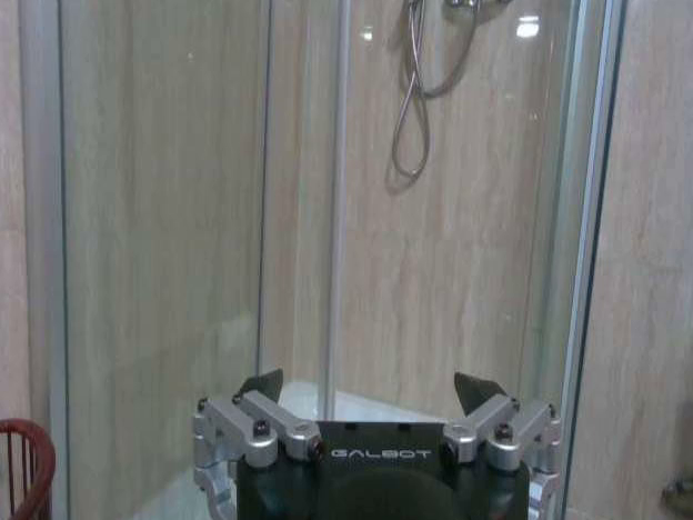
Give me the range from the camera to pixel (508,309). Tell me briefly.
In camera coordinates, pixel (508,309) has a depth of 1119 millimeters.
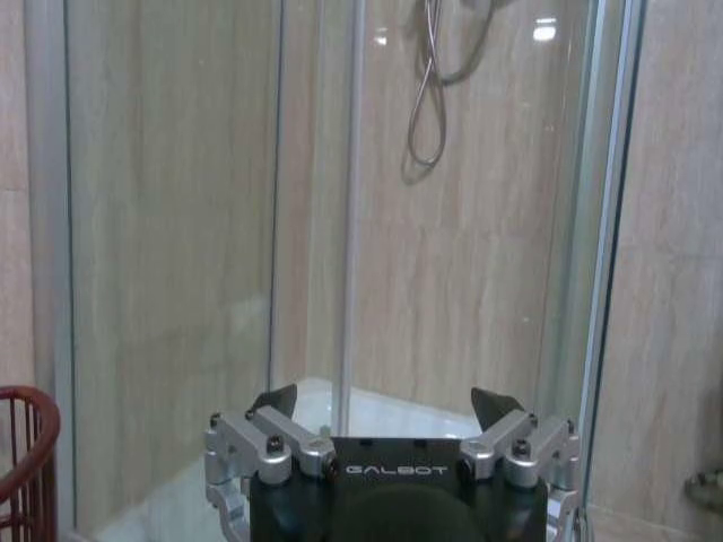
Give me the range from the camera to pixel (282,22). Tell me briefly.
In camera coordinates, pixel (282,22) has a depth of 1059 millimeters.
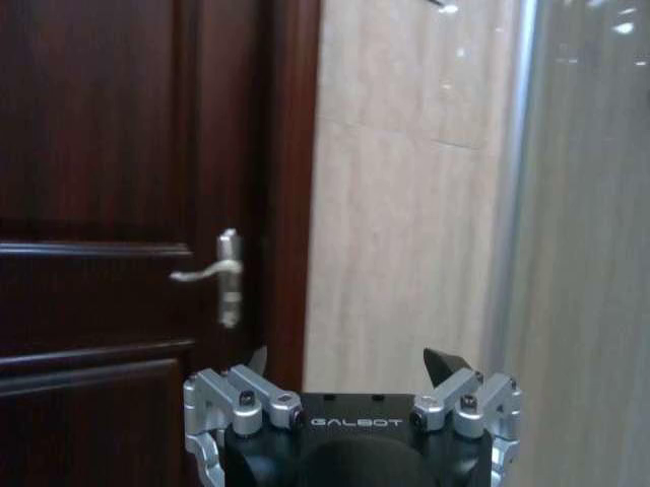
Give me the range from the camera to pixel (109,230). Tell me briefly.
In camera coordinates, pixel (109,230) has a depth of 546 millimeters.
